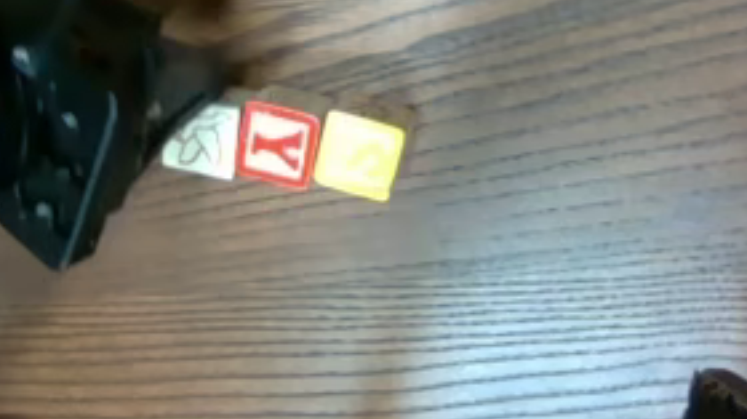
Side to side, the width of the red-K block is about 29 mm.
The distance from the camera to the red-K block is 321 mm.
